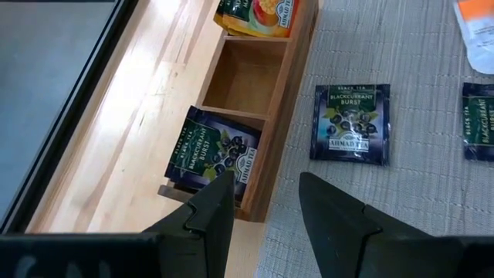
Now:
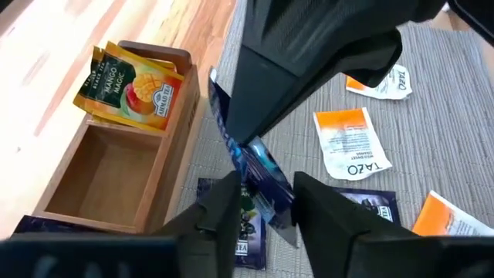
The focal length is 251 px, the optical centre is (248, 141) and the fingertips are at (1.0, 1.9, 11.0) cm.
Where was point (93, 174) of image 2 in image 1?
[230, 88]
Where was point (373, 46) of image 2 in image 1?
out of view
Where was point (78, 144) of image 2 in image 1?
[219, 56]
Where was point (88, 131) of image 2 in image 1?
[225, 46]
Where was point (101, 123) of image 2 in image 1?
[235, 37]
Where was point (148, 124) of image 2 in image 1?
[273, 35]
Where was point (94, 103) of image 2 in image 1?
[229, 18]
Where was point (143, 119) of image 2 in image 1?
[269, 31]
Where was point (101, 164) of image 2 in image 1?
[235, 79]
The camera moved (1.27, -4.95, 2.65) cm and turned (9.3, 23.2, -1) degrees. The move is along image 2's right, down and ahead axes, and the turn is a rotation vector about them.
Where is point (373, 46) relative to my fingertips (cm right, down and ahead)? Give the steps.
Match in image 1: out of view, so can't triangulate
Estimated depth: about 10.9 cm
Right of the camera = (x - centre x) * depth / focal length = (373 - 248) * 10.9 / 251 = 5.4 cm
Down from the camera = (y - centre y) * depth / focal length = (46 - 141) * 10.9 / 251 = -4.1 cm
From the fingertips = (right, down, depth) - fingertips = (5.4, -4.1, 10.9) - (1.0, 1.9, 11.0) = (4.4, -6.0, -0.1) cm
If I closed now, would that point be between the fingertips? no
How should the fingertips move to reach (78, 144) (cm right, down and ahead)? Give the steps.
Match in image 1: (219, 56)
Lens distortion: small
Corrected for the turn = (219, 56) rotated by (-9.3, -23.2, 1) degrees = (110, 90)
Parallax in y = 90 - 144 = -54 px
Pixels from centre = 90 - 141 = -51 px
Depth = (focal length * move down - pixels from centre * move ahead) / parallax = (251 * (-4.95) - (-51) * 2.65) / (-54) = (-1242.45 - (-135.15)) / (-54) = -1107.3 / (-54) = 20.5 cm
Right of the camera: about -14.1 cm
Down from the camera: about 0.3 cm
From the fingertips = (right, down, depth) - fingertips = (-14.1, 0.3, 20.5) - (1.0, 1.9, 11.0) = (-15.1, -1.6, 9.5) cm
If I closed now, would that point be between the fingertips? no
